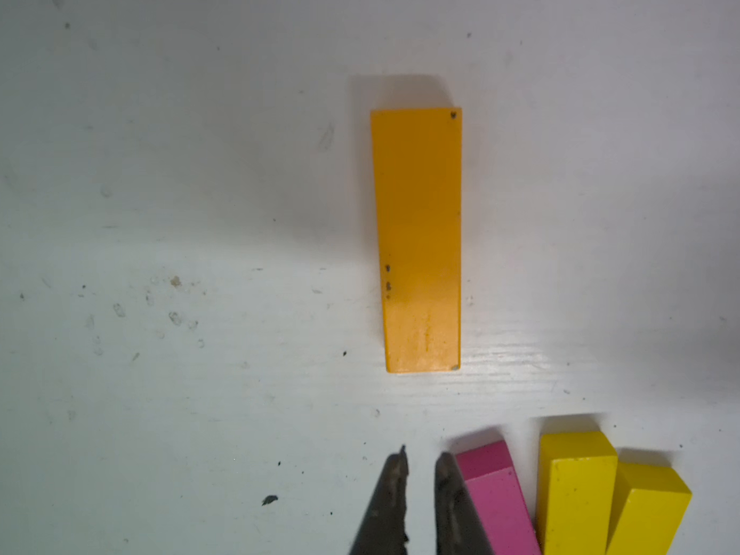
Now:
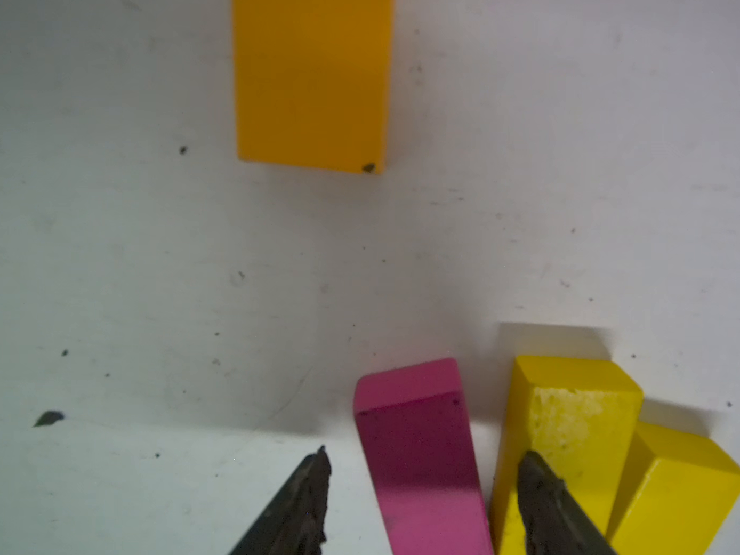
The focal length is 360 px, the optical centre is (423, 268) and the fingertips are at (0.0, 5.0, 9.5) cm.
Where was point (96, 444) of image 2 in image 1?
[296, 511]
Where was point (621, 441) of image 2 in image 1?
[608, 483]
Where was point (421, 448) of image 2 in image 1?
[492, 499]
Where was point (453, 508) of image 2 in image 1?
[514, 530]
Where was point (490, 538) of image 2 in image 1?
[538, 544]
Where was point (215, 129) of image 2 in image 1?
[362, 342]
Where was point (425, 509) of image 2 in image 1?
[497, 532]
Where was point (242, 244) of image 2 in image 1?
[378, 396]
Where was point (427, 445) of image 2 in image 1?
[495, 495]
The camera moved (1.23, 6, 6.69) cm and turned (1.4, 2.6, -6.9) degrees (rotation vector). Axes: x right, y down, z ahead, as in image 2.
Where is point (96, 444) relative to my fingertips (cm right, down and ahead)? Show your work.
Match in image 1: (296, 511)
Lens distortion: small
With the camera's turn undone = (296, 511) rotated by (-1.4, -2.6, 6.9) degrees = (245, 510)
Disparity in x = 245 - 96 = 149 px
Pixels from centre = 245 - 423 = -178 px
Depth = (focal length * move right - pixels from centre * move ahead) / disparity = (360 * 1.23 - (-178) * 6.69) / 149 = (442.8 - (-1190.82)) / 149 = 1633.62 / 149 = 11.0 cm
Right of the camera ~ -10.0 cm
Down from the camera ~ 5.0 cm
Offset = (right, down, depth) - fingertips = (-10.0, 5.0, 11.0) - (0.0, 5.0, 9.5) = (-10.0, 0.0, 1.5) cm
Between the fingers? no
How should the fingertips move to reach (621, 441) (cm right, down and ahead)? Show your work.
Match in image 1: (608, 483)
Lens distortion: small, but non-square pixels can throw off triangulation
Estimated depth ~ 9.6 cm
Right of the camera ~ 5.3 cm
Down from the camera ~ 4.3 cm
Offset = (right, down, depth) - fingertips = (5.3, 4.3, 9.6) - (0.0, 5.0, 9.5) = (5.3, -0.7, 0.1) cm
Between the fingers? no
